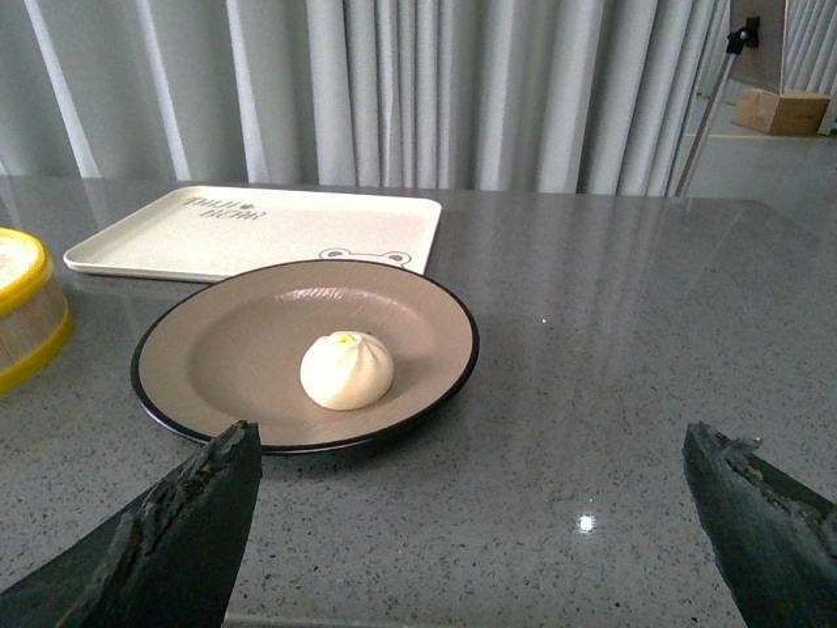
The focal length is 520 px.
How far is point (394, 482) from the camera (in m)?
0.302
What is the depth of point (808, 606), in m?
0.072
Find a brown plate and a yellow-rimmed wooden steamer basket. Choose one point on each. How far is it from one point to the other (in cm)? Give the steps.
Brown plate: pixel (216, 365), depth ≈ 35.8 cm
Yellow-rimmed wooden steamer basket: pixel (35, 323), depth ≈ 38.3 cm
Difference across the image ≈ 14.8 cm
Depth difference = 38.3 - 35.8 = 2.5 cm
Total distance = √(difference across the image² + depth difference²) = √(14.8² + 2.5²) = 15.0 cm
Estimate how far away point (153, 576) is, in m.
0.067
